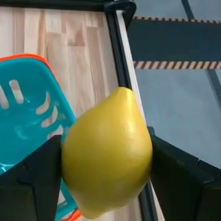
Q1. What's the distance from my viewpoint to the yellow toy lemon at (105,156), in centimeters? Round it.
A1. That's 8 cm.

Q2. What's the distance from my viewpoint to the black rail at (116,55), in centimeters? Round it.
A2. That's 42 cm.

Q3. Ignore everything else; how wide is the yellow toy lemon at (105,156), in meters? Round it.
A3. Looks like 0.04 m.

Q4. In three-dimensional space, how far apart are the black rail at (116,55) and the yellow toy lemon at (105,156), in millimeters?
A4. Around 368 mm, point to point.

